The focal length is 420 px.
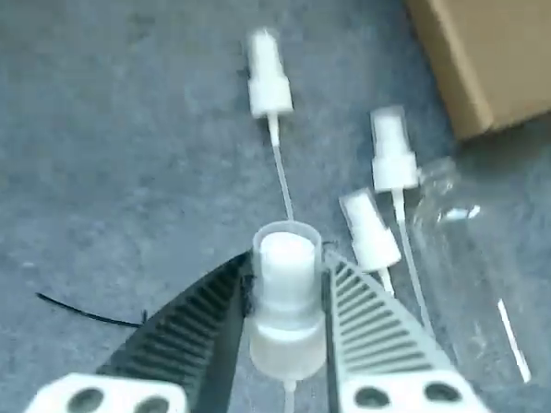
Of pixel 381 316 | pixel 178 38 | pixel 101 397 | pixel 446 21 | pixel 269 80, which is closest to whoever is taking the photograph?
pixel 101 397

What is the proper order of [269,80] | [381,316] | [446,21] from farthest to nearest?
1. [269,80]
2. [446,21]
3. [381,316]

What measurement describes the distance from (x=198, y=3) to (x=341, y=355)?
0.712ft

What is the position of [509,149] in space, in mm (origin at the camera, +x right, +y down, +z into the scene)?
(124, -30, 222)

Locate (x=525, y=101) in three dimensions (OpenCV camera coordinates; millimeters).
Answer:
(130, -54, 218)

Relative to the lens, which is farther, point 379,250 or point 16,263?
point 16,263

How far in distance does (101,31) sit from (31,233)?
0.13m

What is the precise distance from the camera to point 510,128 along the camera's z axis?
8.69 inches

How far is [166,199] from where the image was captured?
9.91 inches

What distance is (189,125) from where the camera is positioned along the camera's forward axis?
24.5 cm

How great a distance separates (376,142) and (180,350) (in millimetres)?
163

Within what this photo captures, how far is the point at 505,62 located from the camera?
0.22 metres

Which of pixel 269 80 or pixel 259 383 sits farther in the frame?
pixel 259 383

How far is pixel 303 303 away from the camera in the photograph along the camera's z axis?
0.407ft

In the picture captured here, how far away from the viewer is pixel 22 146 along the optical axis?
0.26 m

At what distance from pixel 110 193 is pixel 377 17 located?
7.31 inches

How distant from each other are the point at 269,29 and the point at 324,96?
0.158 ft

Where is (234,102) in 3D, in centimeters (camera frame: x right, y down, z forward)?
(-2.4, -6.0, 24.0)

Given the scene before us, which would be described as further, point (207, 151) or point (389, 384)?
point (207, 151)

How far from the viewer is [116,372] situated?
0.275 feet

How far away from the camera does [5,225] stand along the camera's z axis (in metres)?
0.27

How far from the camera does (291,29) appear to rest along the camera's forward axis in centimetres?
23.2

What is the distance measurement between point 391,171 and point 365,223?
3.1cm
